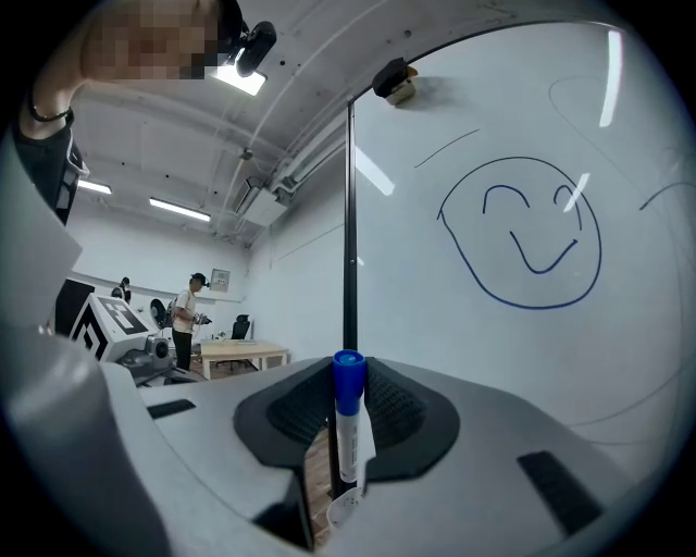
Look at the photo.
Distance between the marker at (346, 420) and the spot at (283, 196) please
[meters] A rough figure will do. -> 2.86 m
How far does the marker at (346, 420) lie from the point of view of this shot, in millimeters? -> 97 mm
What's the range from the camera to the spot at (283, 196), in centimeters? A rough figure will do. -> 238 cm
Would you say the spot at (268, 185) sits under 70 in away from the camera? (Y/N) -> N
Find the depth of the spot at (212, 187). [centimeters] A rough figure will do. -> 244 cm
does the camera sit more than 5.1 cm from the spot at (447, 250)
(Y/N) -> Y
